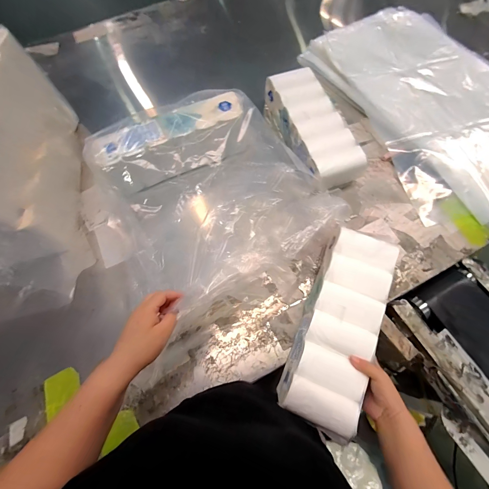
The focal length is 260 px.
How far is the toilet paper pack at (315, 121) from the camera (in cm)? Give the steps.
Endpoints: (274, 75), (349, 183)
True size: about 37.2 cm
Size in pixels = sqrt((349 - 274)^2 + (183 - 75)^2) = 131 px
Distance = focal length * true size / size in pixels = 260 * 37.2 / 131 = 73.8 cm
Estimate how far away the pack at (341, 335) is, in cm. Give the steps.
Endpoints: (377, 239), (315, 426)
True size: about 40.5 cm
Size in pixels = sqrt((377 - 315)^2 + (426 - 239)^2) = 197 px
Distance = focal length * true size / size in pixels = 260 * 40.5 / 197 = 53.5 cm
